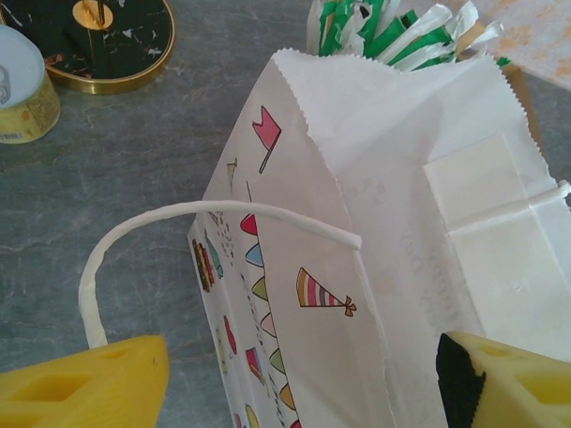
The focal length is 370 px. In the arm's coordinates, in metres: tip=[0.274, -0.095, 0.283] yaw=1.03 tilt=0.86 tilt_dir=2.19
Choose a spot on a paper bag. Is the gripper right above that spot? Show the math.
Paper bag: at (317, 311)
Where the gripper would land: (178, 341)
Offset right in the image ≈ 0.022 m
Offset up in the image ≈ 0.013 m
Image right, in the arm's axes = (cos(yaw), sin(yaw)) = (cos(1.03), sin(1.03)) = (0.515, 0.857)
Image up, in the arm's axes = (-sin(yaw), cos(yaw)) = (-0.857, 0.515)
Move = offset right × image right + offset up × image up = 0.022 × (0.515, 0.857) + 0.013 × (-0.857, 0.515) = (0.000, 0.026) m
New position = tip + move = (0.274, -0.095) + (0.000, 0.026) = (0.274, -0.069) m
Distance to move = √(0.000² + 0.026²) = 0.026 m
Lined up (within 0.02 m)? 0.026 ≥ 0.02, so no
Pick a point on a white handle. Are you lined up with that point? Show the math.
White handle: at (320, 226)
Where the gripper would land: (178, 341)
Offset right in the image ≈ 0.011 m
Offset up in the image ≈ 0.037 m
Image right, in the arm's axes = (cos(yaw), sin(yaw)) = (cos(1.03), sin(1.03)) = (0.515, 0.857)
Image up, in the arm's axes = (-sin(yaw), cos(yaw)) = (-0.857, 0.515)
Move = offset right × image right + offset up × image up = 0.011 × (0.515, 0.857) + 0.037 × (-0.857, 0.515) = (-0.026, 0.028) m
New position = tip + move = (0.274, -0.095) + (-0.026, 0.028) = (0.248, -0.067) m
Distance to move = √((-0.026)² + 0.028²) = 0.038 m
Lined up (within 0.02 m)? 0.038 ≥ 0.02, so no
